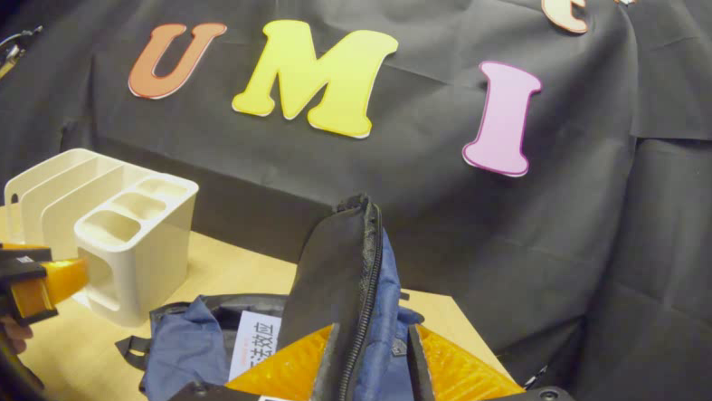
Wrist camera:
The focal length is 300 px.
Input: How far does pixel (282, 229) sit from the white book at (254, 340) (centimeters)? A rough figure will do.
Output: 42 centimeters
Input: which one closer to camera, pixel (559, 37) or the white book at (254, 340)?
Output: the white book at (254, 340)
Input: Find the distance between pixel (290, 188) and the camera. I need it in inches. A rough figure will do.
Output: 27 inches
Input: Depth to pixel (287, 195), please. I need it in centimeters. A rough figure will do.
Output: 70 centimeters
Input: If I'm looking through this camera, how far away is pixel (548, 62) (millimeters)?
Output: 621 millimeters
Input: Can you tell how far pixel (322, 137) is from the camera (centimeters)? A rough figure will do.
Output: 69 centimeters
